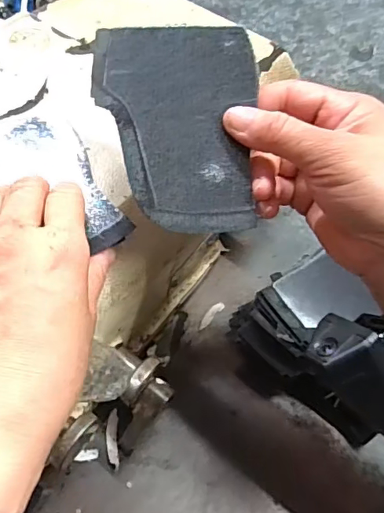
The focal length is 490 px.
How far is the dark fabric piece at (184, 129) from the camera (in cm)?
26.4
